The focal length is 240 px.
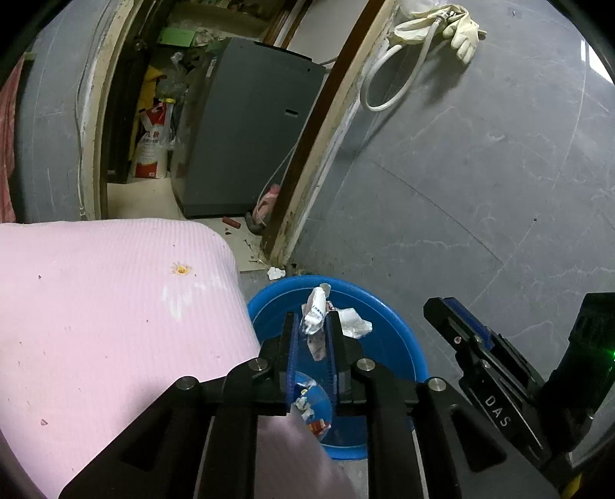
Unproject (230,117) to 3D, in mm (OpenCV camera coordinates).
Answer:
(-317, -566, 781)

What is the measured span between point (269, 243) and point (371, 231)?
44.3 centimetres

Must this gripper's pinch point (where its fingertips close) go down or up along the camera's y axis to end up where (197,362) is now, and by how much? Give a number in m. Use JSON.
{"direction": "down", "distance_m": 0.024}

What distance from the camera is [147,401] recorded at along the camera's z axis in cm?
8.2

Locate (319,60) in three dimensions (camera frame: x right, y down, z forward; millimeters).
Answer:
(55, -1032, 900)

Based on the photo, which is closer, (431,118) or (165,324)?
(165,324)

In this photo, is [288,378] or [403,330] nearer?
[288,378]

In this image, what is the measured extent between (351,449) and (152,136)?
1.555m

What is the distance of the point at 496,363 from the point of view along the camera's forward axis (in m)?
0.095

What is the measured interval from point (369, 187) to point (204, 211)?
30.10 inches

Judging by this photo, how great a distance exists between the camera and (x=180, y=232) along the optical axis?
0.650ft

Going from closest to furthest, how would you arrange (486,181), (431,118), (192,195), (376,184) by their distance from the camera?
1. (486,181)
2. (431,118)
3. (376,184)
4. (192,195)

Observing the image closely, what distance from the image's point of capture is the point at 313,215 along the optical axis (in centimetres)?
89.3

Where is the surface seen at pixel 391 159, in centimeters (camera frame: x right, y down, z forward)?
(25.8, -31.3, 66.8)

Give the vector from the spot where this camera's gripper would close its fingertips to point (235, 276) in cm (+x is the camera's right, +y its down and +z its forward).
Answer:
(-6.7, -1.9, 7.5)

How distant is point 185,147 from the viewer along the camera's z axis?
2.966 ft

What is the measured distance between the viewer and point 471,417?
45 mm

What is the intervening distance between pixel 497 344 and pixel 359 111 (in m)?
0.758

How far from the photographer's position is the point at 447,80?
0.457 metres

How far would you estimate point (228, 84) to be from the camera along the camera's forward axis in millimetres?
677

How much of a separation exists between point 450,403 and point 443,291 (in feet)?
1.993

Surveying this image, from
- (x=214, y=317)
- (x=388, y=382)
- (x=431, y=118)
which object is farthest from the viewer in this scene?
(x=431, y=118)

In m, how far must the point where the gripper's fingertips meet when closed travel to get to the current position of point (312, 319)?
0.008

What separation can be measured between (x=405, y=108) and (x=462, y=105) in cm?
19.6

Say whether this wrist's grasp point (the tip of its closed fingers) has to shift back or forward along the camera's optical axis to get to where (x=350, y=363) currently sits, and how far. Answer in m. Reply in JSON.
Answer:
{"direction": "back", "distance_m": 0.051}

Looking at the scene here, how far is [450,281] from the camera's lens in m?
0.550

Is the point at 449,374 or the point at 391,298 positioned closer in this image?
the point at 449,374
